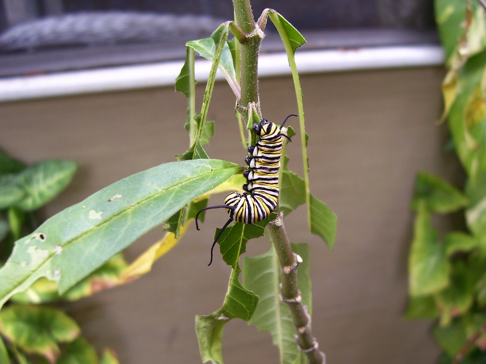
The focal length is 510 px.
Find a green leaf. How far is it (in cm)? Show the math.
Pixel: (426, 258)
Endpoints: (423, 201), (428, 294)
Apparent span = sqrt((428 - 423)**2 + (294 - 201)**2) = 93 px
Real span ~ 6.0 cm
Distance = focal length * real span / apparent span = 510 * 6.0 / 93 = 32.9 cm
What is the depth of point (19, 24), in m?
0.28
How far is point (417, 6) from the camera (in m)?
0.32
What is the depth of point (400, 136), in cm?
32.6
